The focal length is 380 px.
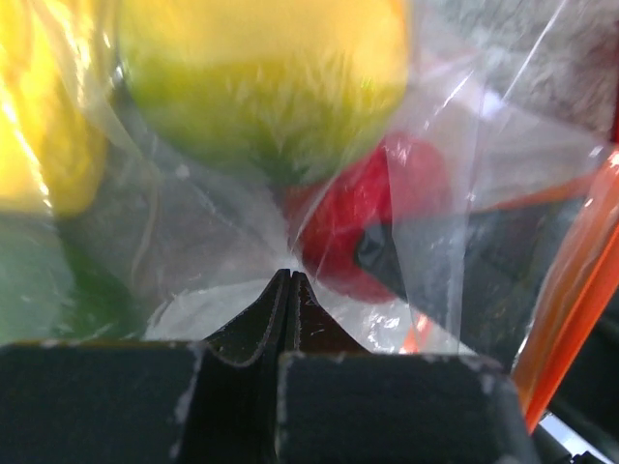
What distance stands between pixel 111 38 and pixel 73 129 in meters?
0.030

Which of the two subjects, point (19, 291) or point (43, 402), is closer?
point (43, 402)

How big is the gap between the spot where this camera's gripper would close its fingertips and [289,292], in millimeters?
30

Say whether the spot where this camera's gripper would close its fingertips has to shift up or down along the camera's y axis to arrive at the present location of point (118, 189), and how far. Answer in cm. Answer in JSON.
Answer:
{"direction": "up", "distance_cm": 3.3}

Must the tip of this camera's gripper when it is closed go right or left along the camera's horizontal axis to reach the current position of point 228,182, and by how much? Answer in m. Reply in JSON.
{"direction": "left", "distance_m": 0.024}

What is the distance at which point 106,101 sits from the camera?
11.7 cm

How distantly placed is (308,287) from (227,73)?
0.070 m

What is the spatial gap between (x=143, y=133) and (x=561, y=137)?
24.3 centimetres

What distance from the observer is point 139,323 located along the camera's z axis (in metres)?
0.156

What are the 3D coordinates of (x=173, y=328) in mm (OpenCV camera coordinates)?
(-58, 41, 164)

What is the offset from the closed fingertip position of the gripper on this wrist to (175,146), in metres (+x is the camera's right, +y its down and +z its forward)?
(-0.039, -0.048, -0.021)

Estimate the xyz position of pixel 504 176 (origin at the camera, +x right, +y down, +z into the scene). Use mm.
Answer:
(112, -33, 215)

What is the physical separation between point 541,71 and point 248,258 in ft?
0.618

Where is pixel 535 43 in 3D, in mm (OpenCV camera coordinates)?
(118, -99, 194)

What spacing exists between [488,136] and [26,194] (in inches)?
8.38

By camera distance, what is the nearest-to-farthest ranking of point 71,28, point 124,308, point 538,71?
point 71,28
point 124,308
point 538,71

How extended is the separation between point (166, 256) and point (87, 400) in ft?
0.419

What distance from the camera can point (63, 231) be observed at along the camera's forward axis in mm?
129

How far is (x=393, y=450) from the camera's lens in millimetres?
28

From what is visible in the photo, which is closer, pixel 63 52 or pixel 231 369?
pixel 231 369

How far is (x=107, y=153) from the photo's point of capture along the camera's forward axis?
126mm

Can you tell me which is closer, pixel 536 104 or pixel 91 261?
pixel 91 261

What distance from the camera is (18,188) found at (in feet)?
0.375

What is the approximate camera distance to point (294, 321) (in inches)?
3.69

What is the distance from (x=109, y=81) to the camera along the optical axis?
11.4 centimetres

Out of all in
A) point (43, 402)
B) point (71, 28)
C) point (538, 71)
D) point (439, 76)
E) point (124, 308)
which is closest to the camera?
point (43, 402)

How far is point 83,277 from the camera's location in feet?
0.457
